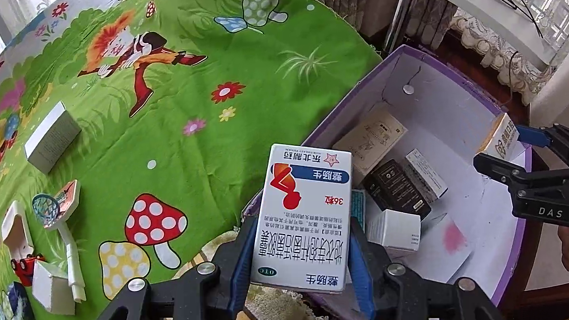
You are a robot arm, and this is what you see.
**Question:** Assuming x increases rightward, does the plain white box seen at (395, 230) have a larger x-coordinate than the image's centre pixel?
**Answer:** Yes.

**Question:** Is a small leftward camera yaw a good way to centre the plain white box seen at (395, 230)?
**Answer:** No.

